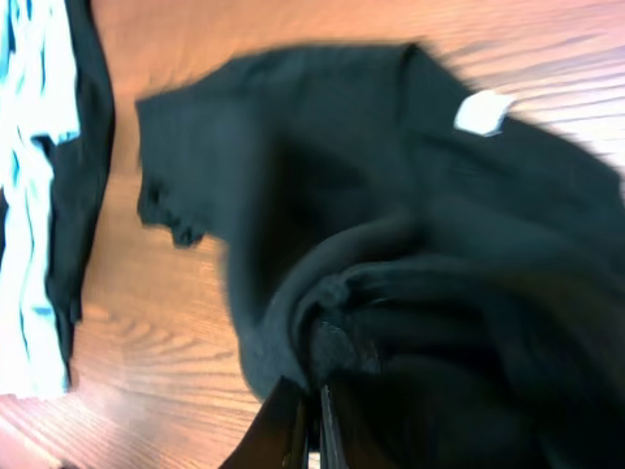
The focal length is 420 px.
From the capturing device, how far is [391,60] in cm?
34.7

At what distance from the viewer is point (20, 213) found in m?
0.543

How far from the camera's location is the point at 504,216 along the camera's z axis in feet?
0.971

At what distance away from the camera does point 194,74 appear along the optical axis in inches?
18.22

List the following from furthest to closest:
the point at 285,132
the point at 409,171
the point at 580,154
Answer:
the point at 285,132, the point at 409,171, the point at 580,154

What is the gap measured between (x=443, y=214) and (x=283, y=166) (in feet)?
0.479

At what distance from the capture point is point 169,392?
1.478 ft

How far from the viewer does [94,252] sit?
52.8 centimetres

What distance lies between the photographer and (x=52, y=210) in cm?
54.1

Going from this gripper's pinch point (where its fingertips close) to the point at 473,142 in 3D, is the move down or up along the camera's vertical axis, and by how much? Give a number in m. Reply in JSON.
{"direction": "up", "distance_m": 0.101}

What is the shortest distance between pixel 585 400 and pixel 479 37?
25.9 cm

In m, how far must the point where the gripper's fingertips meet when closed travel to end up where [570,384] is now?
0.207

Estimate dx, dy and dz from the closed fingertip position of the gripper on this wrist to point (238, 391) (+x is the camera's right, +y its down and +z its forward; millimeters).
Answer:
(-71, 117, 312)

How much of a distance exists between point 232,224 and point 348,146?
4.88 inches

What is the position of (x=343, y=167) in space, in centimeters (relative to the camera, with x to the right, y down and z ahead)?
(2.6, -5.7, 35.9)

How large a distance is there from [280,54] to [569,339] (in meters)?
0.336

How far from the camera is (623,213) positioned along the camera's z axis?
26.7 centimetres

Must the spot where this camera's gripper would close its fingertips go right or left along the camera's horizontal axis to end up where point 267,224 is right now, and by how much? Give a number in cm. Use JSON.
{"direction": "left", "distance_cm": 3.8}

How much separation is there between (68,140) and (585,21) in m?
0.545

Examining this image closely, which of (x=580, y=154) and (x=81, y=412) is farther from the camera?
(x=81, y=412)

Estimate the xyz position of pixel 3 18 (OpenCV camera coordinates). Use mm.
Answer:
(-431, -300, 582)

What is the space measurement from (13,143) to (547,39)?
0.609 m

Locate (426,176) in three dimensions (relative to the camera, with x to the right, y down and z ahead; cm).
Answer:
(8.8, -4.5, 32.7)

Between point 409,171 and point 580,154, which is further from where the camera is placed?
point 409,171

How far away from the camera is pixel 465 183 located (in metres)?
0.313

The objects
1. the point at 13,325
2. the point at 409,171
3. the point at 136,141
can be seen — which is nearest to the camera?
the point at 409,171

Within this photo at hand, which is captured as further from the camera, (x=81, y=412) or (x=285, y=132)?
(x=81, y=412)
